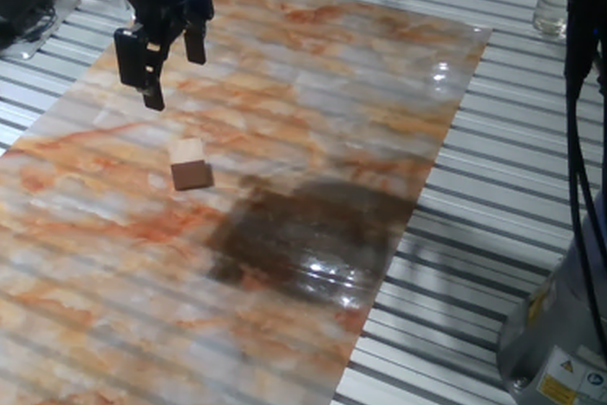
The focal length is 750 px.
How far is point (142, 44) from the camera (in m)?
0.728
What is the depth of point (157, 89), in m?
0.779
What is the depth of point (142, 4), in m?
0.721
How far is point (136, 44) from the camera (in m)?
0.718
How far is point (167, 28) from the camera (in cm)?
75.0
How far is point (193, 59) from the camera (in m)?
0.857
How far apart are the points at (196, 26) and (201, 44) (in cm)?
3.3
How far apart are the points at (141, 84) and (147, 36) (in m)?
0.052
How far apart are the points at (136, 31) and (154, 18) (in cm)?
2.4
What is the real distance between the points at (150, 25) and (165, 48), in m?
0.031
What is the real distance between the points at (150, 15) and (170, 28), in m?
0.026
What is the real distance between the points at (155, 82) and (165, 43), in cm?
4.1
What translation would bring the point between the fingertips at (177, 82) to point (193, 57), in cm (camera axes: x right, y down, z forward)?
1.6, -3.3, 2.3
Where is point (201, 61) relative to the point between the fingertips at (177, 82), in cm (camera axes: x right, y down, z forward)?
2.5, -2.8, 2.1
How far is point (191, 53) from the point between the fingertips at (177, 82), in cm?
4.4
